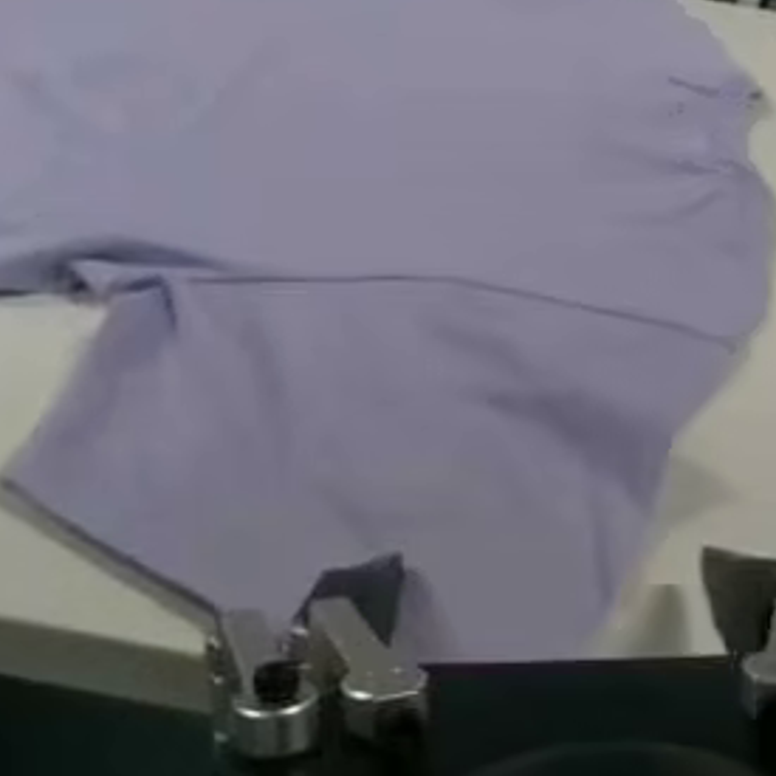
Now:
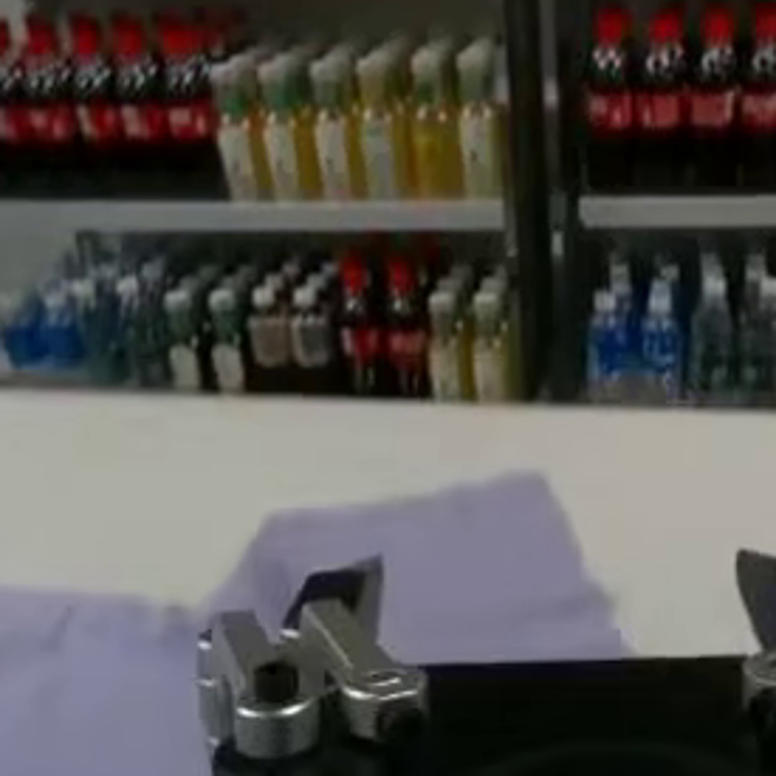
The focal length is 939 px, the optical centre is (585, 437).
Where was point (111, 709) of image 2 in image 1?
[170, 83]
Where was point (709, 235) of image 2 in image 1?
out of view
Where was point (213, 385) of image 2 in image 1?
hidden
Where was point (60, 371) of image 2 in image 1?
out of view
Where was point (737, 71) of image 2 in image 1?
out of view
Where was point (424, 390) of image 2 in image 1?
hidden
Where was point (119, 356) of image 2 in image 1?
out of view
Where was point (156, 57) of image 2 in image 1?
out of view
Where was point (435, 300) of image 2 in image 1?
out of view
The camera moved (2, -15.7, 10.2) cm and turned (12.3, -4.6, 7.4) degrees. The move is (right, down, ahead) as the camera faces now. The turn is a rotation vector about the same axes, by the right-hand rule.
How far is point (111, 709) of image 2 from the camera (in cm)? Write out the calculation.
In image 1: (170, 83)
Lens distortion: small
Without the rotation = (170, 83) rotated by (-12.3, 4.6, -7.4) degrees = (249, 352)
Shift in y = 352 − 709 = -357 px
Pixels from centre = 352 − 437 = -85 px
Depth = (focal length × move down − pixels from centre × move ahead) / shift = (939 × (-15.7) − (-85) × 10.2) / (-357) = (-14742.3 − (-867)) / (-357) = -13875.3 / (-357) = 38.9 cm
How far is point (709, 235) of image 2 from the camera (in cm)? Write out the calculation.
In image 1: out of view, so can't triangulate
Depth by eye ≈ 156.3 cm
